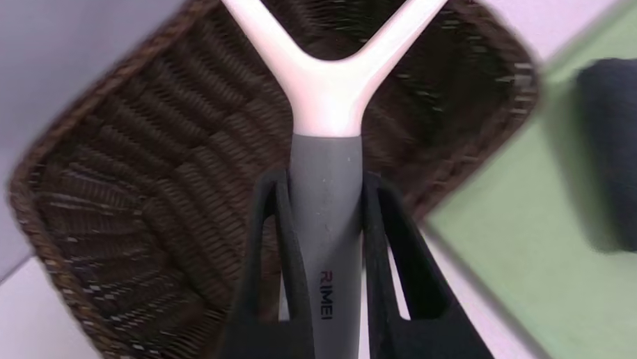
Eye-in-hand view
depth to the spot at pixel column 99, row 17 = 26.3 centimeters
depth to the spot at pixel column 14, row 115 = 27.4 centimeters
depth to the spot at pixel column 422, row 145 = 34.9 centimeters
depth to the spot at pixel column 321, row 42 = 38.0 centimeters
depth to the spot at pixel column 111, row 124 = 30.6 centimeters
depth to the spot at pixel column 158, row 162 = 36.2 centimeters
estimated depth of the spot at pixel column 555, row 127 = 33.9 centimeters
